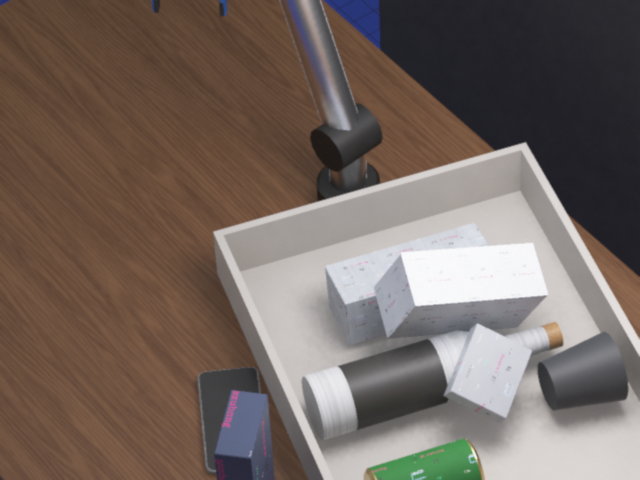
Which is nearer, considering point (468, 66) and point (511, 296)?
point (511, 296)

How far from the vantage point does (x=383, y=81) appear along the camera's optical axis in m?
3.371

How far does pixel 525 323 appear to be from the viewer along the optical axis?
3084 millimetres

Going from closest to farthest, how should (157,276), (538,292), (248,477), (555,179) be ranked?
(248,477) → (538,292) → (157,276) → (555,179)

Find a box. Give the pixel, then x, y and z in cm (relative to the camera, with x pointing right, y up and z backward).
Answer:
(460, 290), at (15.7, -5.7, -293.4)

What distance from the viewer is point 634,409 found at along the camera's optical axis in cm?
299.2

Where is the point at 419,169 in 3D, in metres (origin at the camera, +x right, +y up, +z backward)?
(0.124, 0.088, -3.263)

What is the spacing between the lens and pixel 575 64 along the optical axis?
3.622 m

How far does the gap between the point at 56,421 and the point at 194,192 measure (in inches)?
15.20

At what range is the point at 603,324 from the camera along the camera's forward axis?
10.007ft

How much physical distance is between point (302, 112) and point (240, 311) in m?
0.369

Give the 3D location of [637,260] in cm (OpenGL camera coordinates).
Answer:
(45.4, -2.9, -374.4)

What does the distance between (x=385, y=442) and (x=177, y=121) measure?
1.919ft

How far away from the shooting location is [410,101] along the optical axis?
3.344 meters

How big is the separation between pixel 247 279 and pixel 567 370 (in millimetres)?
430

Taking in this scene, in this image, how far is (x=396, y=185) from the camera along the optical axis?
3143 millimetres

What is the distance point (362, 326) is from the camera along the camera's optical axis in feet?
10.001

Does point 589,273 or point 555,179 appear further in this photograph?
point 555,179
